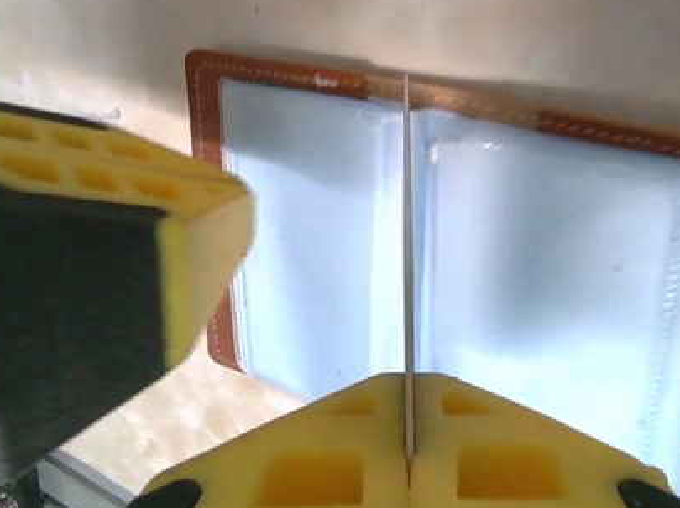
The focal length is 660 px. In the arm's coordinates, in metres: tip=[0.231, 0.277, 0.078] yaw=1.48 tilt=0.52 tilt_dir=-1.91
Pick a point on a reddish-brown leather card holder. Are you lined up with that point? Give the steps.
Reddish-brown leather card holder: at (593, 269)
Going straight down, the gripper lands at: (543, 245)
Gap right in the picture ≈ 0.011 m
Gap up in the picture ≈ -0.004 m
Picture right, in the arm's axes = (cos(yaw), sin(yaw)) = (cos(1.48), sin(1.48)) = (0.091, 0.996)
Picture up, in the arm's axes = (-sin(yaw), cos(yaw)) = (-0.996, 0.091)
Move = gap right × picture right + gap up × picture up = 0.011 × (0.091, 0.996) + (-0.004) × (-0.996, 0.091) = (0.005, 0.011) m
New position = tip + move = (0.231, 0.277) + (0.005, 0.011) = (0.236, 0.288) m
Distance to move = √(0.005² + 0.011²) = 0.012 m
Lined up (within 0.02 m)? 0.012 < 0.02, so yes
